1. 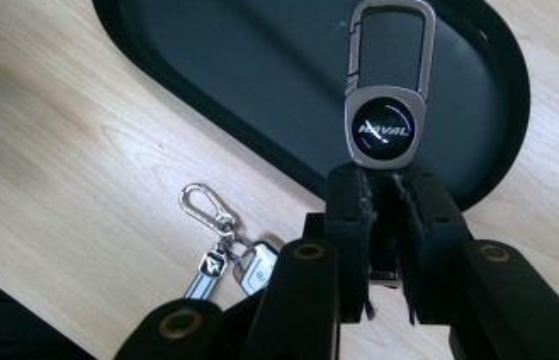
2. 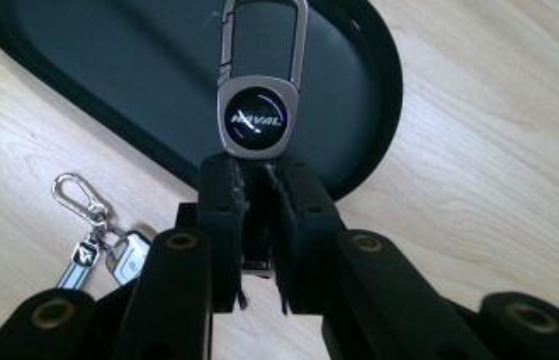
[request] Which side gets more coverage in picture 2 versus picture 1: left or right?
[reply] Right
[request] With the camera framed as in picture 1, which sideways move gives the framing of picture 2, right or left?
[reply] Right
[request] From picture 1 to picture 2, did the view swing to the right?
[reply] Yes
